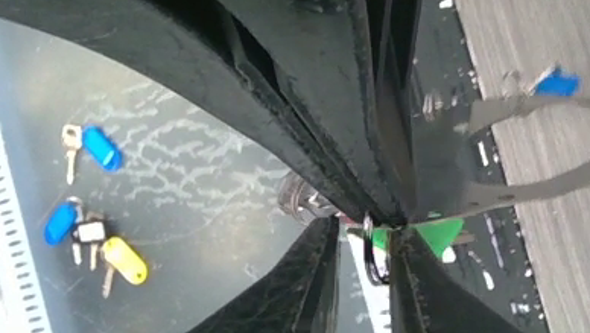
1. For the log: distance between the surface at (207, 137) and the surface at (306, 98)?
Somewhere around 0.455 m.
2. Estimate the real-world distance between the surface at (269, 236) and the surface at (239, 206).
Looks like 0.036 m.
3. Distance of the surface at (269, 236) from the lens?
That's 0.535 m.
